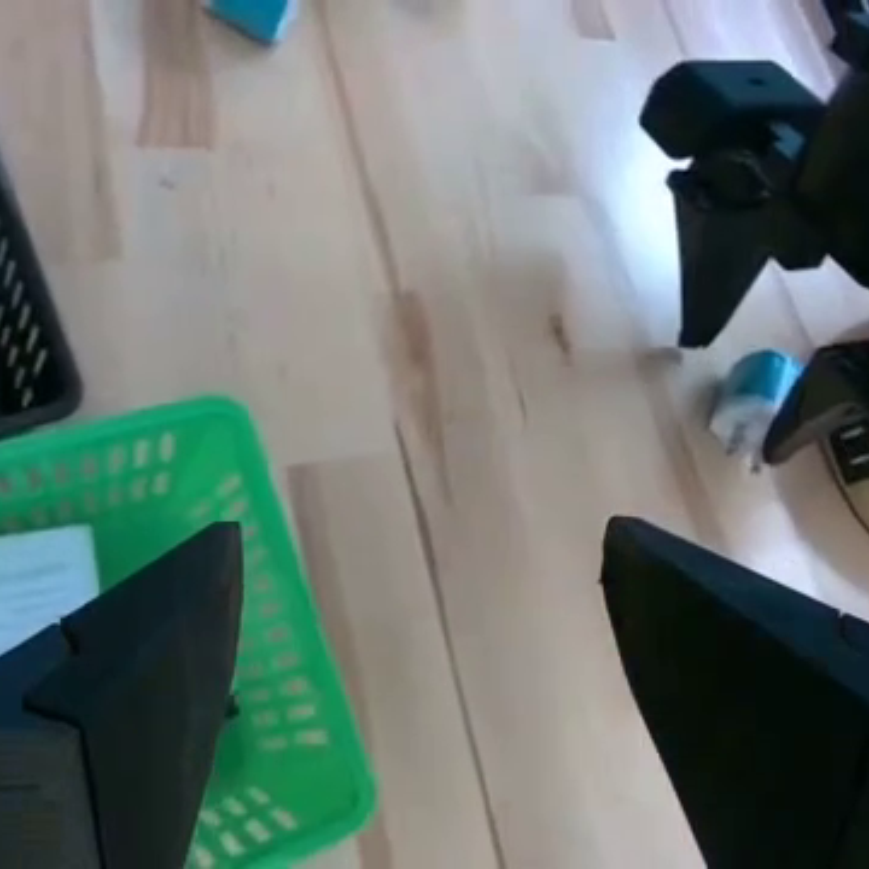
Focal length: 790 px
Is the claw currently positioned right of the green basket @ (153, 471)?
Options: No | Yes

Yes

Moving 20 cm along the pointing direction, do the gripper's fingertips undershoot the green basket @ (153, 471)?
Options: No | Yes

No

